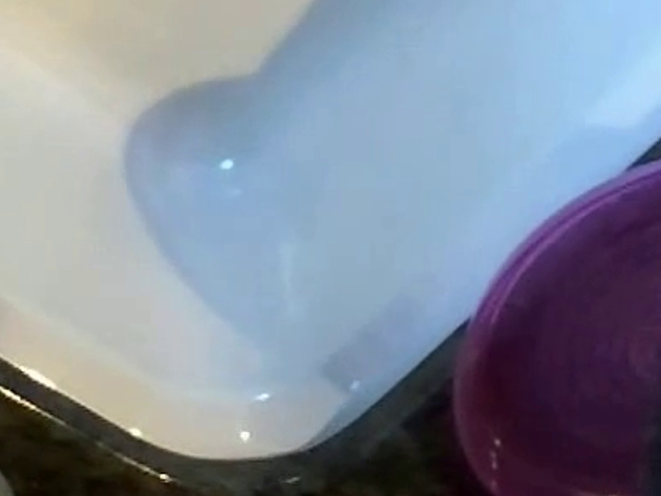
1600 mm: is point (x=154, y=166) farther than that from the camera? No
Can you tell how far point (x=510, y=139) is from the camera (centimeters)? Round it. Approx. 56 cm
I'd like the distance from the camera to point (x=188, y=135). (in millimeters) Approx. 686 mm
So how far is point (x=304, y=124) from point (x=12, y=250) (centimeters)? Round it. Approx. 18 cm
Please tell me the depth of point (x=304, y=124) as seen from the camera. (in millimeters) Approx. 686 mm
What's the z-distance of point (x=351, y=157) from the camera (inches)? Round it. Approx. 26 in
